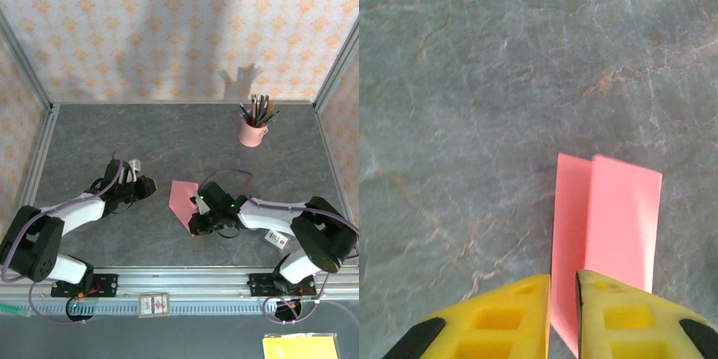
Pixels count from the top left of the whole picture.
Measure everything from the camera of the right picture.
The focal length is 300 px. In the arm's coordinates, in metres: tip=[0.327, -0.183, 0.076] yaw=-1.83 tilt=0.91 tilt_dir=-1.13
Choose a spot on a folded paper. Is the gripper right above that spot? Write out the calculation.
Folded paper: at (621, 212)
Where the gripper would land: (466, 259)
Error right in the picture ≈ 0.085 m
Error up in the picture ≈ 0.019 m
Picture right, in the arm's axes = (cos(yaw), sin(yaw)) = (cos(-1.83), sin(-1.83)) = (-0.256, -0.967)
Picture up, in the arm's axes = (-sin(yaw), cos(yaw)) = (0.967, -0.256)
Move = error right × picture right + error up × picture up = 0.085 × (-0.256, -0.967) + 0.019 × (0.967, -0.256) = (-0.003, -0.087) m
New position = tip + move = (0.327, -0.183) + (-0.003, -0.087) = (0.324, -0.270) m
Length of the move = √((-0.003)² + (-0.087)²) = 0.087 m
Lined up (within 0.02 m)? 0.087 ≥ 0.02, so no
